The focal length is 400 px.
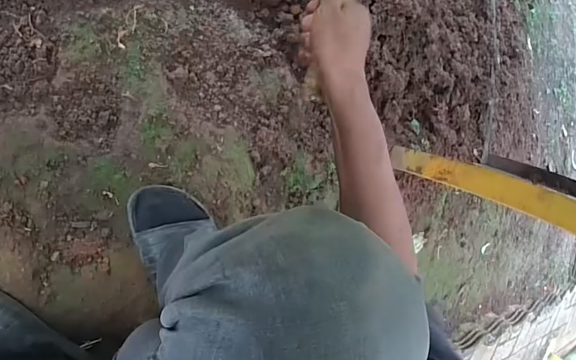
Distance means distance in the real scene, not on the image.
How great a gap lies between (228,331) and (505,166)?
76.4 cm

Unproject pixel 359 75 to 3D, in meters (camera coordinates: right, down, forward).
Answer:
(0.070, -0.095, 0.356)

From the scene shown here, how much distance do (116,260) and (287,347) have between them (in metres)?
0.407

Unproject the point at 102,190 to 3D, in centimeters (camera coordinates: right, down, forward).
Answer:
(-22.6, 1.1, 45.2)

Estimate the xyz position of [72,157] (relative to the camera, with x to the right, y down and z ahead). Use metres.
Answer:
(-0.253, -0.032, 0.427)

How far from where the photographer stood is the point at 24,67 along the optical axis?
37.7cm

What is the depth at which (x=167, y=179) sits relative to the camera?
0.488 m

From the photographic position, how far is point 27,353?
0.356 m

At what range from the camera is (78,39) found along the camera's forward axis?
0.394 m

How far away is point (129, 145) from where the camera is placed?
0.456 metres

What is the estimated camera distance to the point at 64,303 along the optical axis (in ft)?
1.494

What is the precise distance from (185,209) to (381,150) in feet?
0.827

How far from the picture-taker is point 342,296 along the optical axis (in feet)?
0.508

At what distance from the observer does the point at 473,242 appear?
88.3 centimetres

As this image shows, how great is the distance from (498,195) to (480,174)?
1.47 inches

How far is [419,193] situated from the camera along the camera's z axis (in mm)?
716

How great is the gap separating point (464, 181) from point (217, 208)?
1.136 ft
